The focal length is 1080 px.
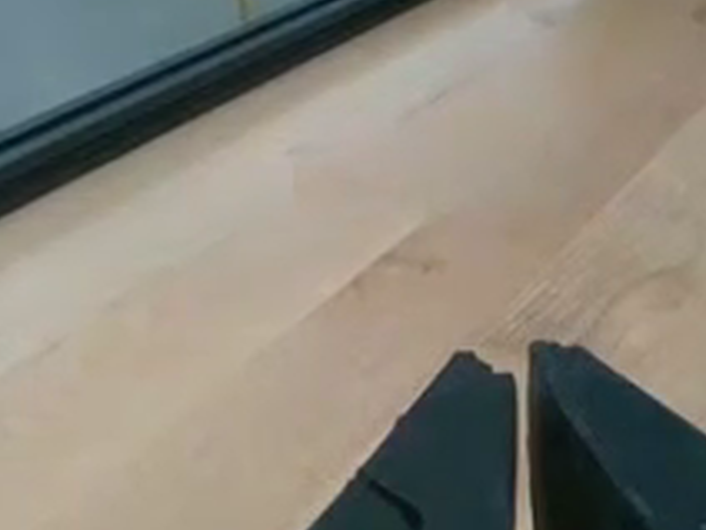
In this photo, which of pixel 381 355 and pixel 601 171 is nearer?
pixel 381 355

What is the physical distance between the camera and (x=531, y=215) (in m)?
0.419

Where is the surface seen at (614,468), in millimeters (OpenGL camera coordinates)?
(19, -14, -77)

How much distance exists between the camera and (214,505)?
0.295 meters

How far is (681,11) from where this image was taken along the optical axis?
1.961 feet

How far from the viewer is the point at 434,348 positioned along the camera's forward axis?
0.350 meters

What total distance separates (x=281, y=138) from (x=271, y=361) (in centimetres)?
13.7

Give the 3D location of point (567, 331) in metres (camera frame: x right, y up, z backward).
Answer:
(0.073, -0.022, -0.363)

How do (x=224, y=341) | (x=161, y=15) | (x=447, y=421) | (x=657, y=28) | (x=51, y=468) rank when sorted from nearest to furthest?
1. (x=447, y=421)
2. (x=51, y=468)
3. (x=224, y=341)
4. (x=657, y=28)
5. (x=161, y=15)

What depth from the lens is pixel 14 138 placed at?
40.5 centimetres

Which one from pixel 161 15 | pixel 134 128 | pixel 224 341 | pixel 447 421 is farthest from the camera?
pixel 161 15

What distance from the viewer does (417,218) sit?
1.349 ft

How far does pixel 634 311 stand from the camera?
37.3cm

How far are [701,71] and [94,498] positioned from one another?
0.380m

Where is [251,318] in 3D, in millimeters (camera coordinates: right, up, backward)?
(-33, -17, -357)

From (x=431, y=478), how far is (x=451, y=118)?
41.1 centimetres

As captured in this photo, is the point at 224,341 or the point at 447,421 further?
the point at 224,341

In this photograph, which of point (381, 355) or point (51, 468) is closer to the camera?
point (51, 468)

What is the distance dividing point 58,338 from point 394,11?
0.292 meters

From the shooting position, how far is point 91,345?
342 millimetres

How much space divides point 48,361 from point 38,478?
0.047 m

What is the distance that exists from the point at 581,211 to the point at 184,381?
175mm

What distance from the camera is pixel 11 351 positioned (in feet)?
1.104
